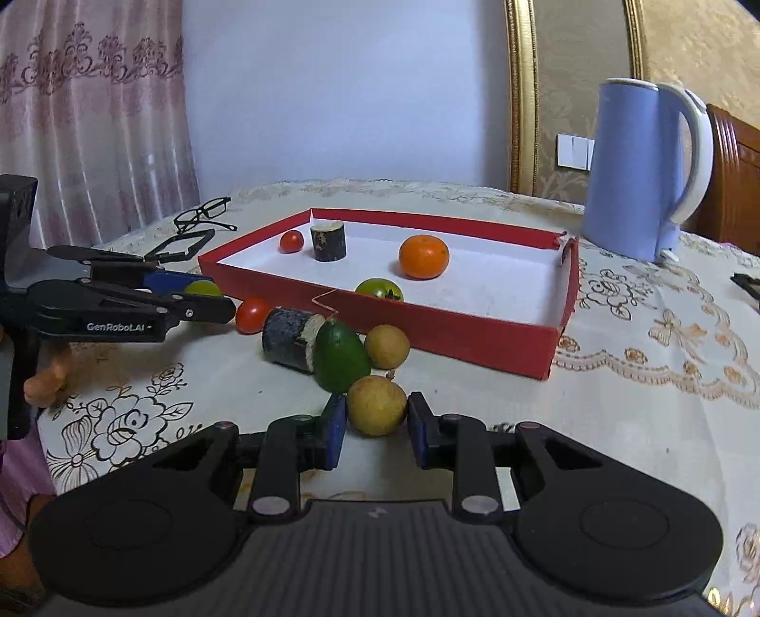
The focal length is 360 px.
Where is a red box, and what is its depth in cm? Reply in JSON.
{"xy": [508, 345], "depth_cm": 18.9}
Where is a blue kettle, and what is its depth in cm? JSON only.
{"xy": [640, 200], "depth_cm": 32.4}
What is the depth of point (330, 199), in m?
0.651
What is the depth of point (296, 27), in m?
0.883
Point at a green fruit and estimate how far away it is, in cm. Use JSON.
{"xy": [341, 360], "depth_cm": 18.3}
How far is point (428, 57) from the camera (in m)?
0.843
